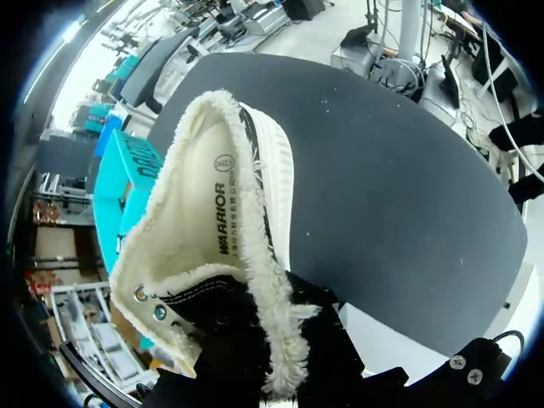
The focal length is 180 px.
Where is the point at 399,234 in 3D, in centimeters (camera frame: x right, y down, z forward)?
(18.7, 3.8, 22.6)

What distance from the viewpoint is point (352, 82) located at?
10.45 inches

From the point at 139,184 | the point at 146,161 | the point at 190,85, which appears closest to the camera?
the point at 139,184

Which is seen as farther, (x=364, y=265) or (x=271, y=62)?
(x=271, y=62)

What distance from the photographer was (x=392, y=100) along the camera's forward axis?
0.777 ft

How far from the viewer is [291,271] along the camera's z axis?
281 mm

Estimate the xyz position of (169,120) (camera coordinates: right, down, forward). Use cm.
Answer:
(-35.1, -29.1, 45.7)

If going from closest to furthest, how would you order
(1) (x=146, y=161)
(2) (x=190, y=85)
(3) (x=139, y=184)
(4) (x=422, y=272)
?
(4) (x=422, y=272) < (3) (x=139, y=184) < (1) (x=146, y=161) < (2) (x=190, y=85)

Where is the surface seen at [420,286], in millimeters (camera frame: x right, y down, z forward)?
(232, 126, 202)

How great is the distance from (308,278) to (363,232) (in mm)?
113

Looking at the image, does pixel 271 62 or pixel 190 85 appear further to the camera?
pixel 190 85

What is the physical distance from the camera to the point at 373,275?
0.236 meters

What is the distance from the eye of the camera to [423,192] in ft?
0.705

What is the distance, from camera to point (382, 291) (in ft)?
0.744

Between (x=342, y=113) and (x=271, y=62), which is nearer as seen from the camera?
(x=342, y=113)

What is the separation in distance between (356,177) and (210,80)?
19.29 inches

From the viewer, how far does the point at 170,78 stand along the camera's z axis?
1793 millimetres

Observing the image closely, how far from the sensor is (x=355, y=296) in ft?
0.796

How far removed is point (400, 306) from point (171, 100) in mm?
848

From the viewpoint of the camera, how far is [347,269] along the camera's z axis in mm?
253

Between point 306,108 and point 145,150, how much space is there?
442mm

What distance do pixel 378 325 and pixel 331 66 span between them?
0.506 meters

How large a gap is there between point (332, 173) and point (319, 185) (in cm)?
2.9
